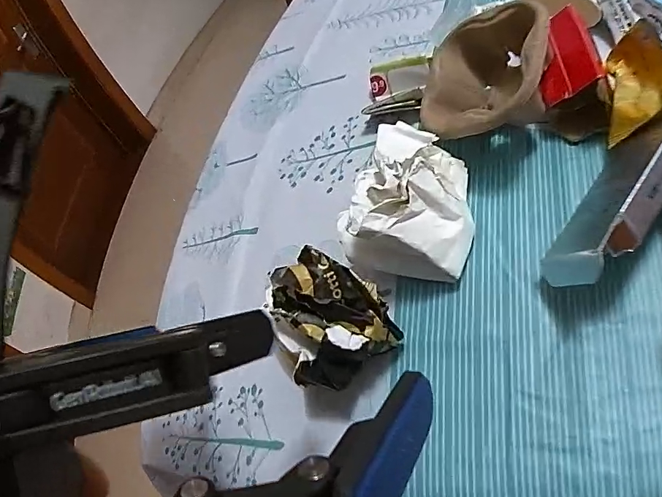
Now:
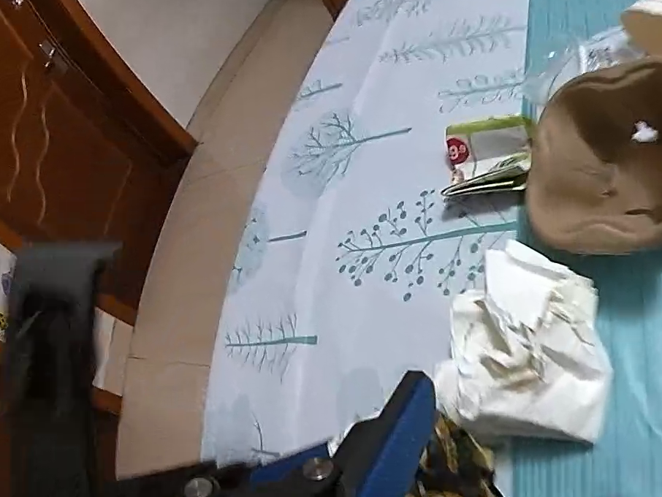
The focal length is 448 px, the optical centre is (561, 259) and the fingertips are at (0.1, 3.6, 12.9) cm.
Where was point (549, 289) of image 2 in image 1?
[420, 146]
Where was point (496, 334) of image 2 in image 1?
[378, 174]
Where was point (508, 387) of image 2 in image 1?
[382, 210]
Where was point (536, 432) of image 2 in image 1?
[407, 259]
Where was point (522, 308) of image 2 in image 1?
[397, 153]
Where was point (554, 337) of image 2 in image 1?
[420, 177]
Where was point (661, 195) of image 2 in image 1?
[512, 93]
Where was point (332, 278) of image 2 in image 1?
[274, 184]
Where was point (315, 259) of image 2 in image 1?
[262, 172]
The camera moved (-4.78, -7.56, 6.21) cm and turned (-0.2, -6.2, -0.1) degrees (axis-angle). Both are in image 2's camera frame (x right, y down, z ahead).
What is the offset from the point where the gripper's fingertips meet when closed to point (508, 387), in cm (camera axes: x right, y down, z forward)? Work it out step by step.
Match in image 1: (382, 210)
Lens distortion: small
Without the rotation = (382, 210) rotated by (0.2, 6.2, 0.1) degrees = (436, 210)
Disparity in y = 210 - 387 = -177 px
Pixels from centre = 210 - 259 = -49 px
Depth = (focal length * move down - pixels from centre * move ahead) / disparity = (448 * (-7.56) - (-49) * 6.21) / (-177) = (-3386.88 - (-304.29)) / (-177) = -3082.59 / (-177) = 17.4 cm
Right of the camera: about -2.2 cm
Down from the camera: about 5.2 cm
From the fingertips = (right, down, depth) - fingertips = (-2.2, 5.2, 17.4) - (0.1, 3.6, 12.9) = (-2.3, 1.6, 4.5) cm
Is that point where the fingertips would close? no
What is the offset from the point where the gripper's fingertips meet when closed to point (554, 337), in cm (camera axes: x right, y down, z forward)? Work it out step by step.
Match in image 1: (420, 177)
Lens distortion: small
Without the rotation = (420, 177) rotated by (0.2, 6.2, 0.1) degrees = (472, 177)
Disparity in y = 177 - 337 = -160 px
Pixels from centre = 177 - 259 = -82 px
Depth = (focal length * move down - pixels from centre * move ahead) / disparity = (448 * (-7.56) - (-82) * 6.21) / (-160) = (-3386.88 - (-509.22)) / (-160) = -2877.66 / (-160) = 18.0 cm
Right of the camera = (x - centre x) * depth / focal length = (554 - 561) * 18.0 / 448 = -0.3 cm
Down from the camera = (y - centre y) * depth / focal length = (337 - 259) * 18.0 / 448 = 3.1 cm
From the fingertips = (right, down, depth) - fingertips = (-0.3, 3.1, 18.0) - (0.1, 3.6, 12.9) = (-0.4, -0.5, 5.1) cm
Is that point where the fingertips would close? no
